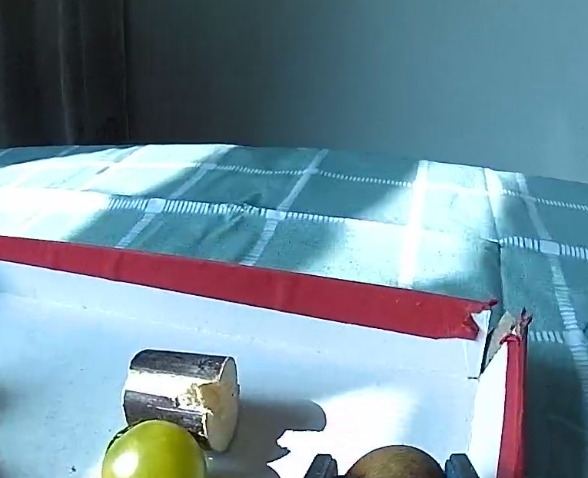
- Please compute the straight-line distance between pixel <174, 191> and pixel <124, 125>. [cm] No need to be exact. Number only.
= 94
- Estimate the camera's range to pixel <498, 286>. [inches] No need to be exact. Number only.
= 12
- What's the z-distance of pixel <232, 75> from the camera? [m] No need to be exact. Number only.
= 1.14
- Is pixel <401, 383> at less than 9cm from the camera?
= nope
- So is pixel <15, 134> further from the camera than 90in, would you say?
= nope
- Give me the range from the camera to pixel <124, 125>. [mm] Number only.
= 1298
